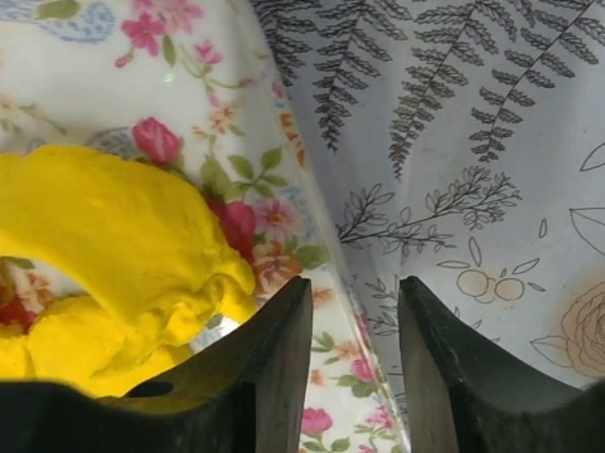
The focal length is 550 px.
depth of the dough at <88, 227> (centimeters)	14.4
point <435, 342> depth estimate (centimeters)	9.3
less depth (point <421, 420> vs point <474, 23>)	point <421, 420>
